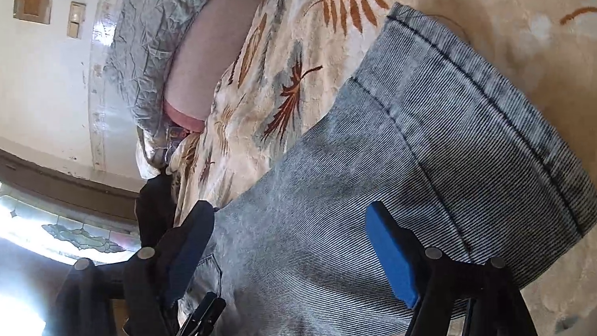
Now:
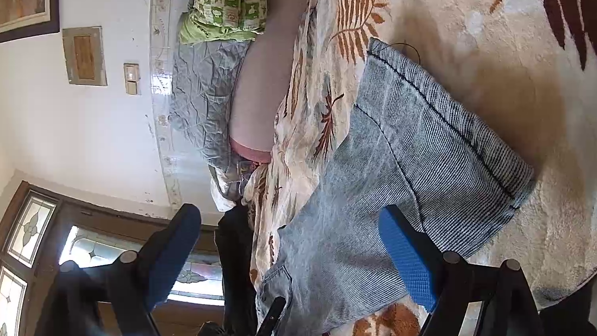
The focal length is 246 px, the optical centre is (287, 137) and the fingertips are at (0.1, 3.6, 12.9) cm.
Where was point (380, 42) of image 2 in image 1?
[412, 9]
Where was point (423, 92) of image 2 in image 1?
[480, 83]
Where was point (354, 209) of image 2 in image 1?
[332, 212]
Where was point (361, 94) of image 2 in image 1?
[366, 66]
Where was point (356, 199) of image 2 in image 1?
[337, 200]
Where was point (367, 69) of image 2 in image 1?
[384, 36]
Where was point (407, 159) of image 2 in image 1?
[436, 161]
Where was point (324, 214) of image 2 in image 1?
[277, 209]
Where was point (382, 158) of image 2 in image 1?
[388, 153]
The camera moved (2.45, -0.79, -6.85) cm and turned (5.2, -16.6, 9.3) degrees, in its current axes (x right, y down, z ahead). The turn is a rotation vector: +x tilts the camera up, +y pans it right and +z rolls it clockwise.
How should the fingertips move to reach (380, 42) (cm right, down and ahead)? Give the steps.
Match in image 1: (412, 9)
Lens distortion: too large to triangulate
Estimated depth ≈ 17.1 cm
Right of the camera ≈ 7.2 cm
Down from the camera ≈ -7.3 cm
Offset = (right, down, depth) - fingertips = (7.2, -7.3, 17.1) - (0.1, 3.6, 12.9) = (7.1, -10.9, 4.2) cm
Would the fingertips close on that exact spot? no
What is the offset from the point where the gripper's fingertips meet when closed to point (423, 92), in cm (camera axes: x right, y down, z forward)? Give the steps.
Match in image 1: (480, 83)
Lens distortion: too large to triangulate
Estimated depth ≈ 12.8 cm
Right of the camera ≈ 8.1 cm
Down from the camera ≈ -2.6 cm
Offset = (right, down, depth) - fingertips = (8.1, -2.6, 12.8) - (0.1, 3.6, 12.9) = (8.0, -6.2, -0.1) cm
Would the fingertips close on that exact spot? no
